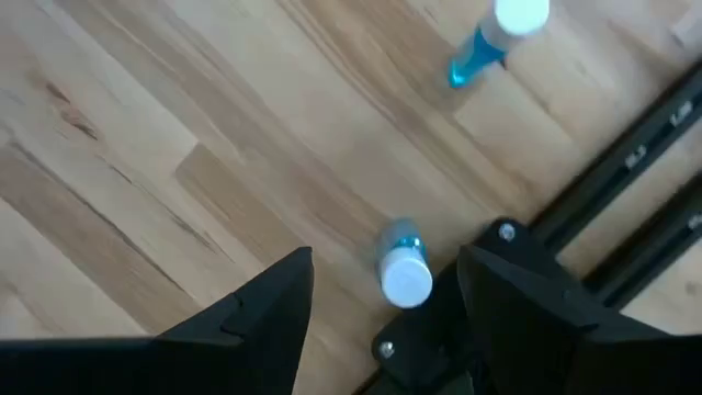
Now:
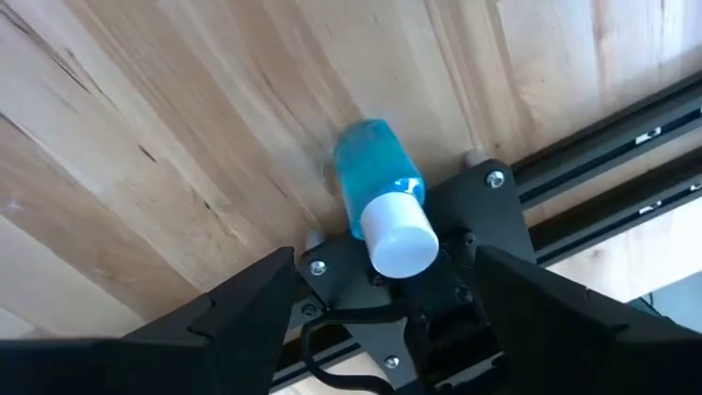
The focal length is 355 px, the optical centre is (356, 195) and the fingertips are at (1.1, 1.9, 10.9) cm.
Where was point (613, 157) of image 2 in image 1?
[616, 185]
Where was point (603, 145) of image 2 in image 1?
[597, 178]
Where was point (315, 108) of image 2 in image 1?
[357, 226]
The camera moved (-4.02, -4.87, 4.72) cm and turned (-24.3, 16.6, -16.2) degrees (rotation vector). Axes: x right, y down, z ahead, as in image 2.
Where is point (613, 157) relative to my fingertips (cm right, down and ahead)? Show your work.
Same point in image 1: (616, 185)
Lens distortion: small
Without the rotation = (616, 185) rotated by (24.3, -16.6, 16.2) degrees = (506, 94)
Parallax in x = 506 - 613 = -107 px
Pixels from centre = 506 - 356 = 150 px
Depth = (focal length * move right - pixels from centre * move ahead) / parallax = (355 * (-4.02) - 150 * 4.72) / (-107) = (-1427.1 - 708) / (-107) = -2135.1 / (-107) = 20.0 cm
Right of the camera ≈ 14.7 cm
Down from the camera ≈ -2.2 cm
From the fingertips = (right, down, depth) - fingertips = (14.7, -2.2, 20.0) - (1.1, 1.9, 10.9) = (13.6, -4.1, 9.1) cm
Between the fingers? no
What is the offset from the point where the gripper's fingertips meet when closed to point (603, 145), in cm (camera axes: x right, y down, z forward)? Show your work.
Same point in image 1: (597, 178)
Lens distortion: small
Without the rotation = (597, 178) rotated by (24.3, -16.6, 16.2) degrees = (496, 83)
Parallax in x = 496 - 603 = -107 px
Pixels from centre = 496 - 356 = 140 px
Depth = (focal length * move right - pixels from centre * move ahead) / parallax = (355 * (-4.02) - 140 * 4.72) / (-107) = (-1427.1 - 660.8) / (-107) = -2087.9 / (-107) = 19.5 cm
Right of the camera ≈ 13.8 cm
Down from the camera ≈ -2.8 cm
From the fingertips = (right, down, depth) - fingertips = (13.8, -2.8, 19.5) - (1.1, 1.9, 10.9) = (12.7, -4.7, 8.6) cm
Between the fingers? no
